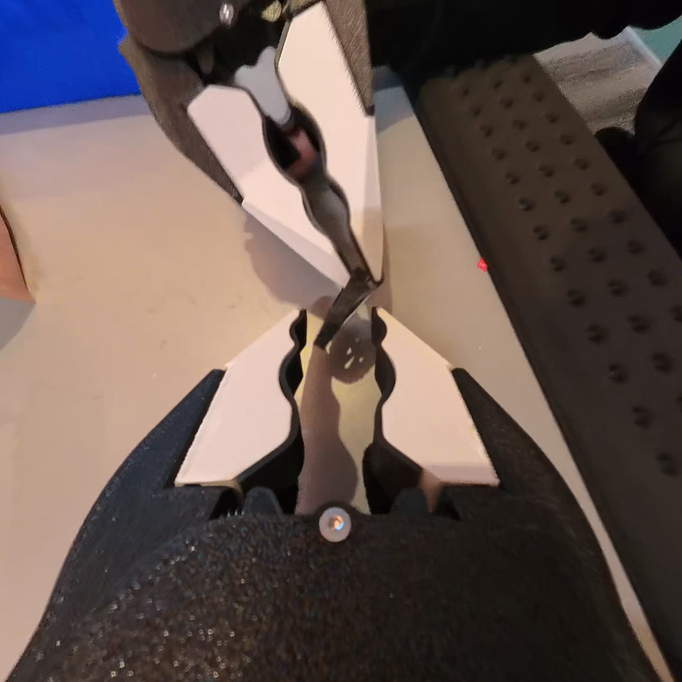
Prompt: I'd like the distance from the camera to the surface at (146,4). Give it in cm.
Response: 10.4

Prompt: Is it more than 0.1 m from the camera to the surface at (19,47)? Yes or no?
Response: yes

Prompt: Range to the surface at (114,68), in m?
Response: 0.241

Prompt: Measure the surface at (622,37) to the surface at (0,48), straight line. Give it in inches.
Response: 96.0

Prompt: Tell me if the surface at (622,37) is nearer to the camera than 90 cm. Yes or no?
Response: no

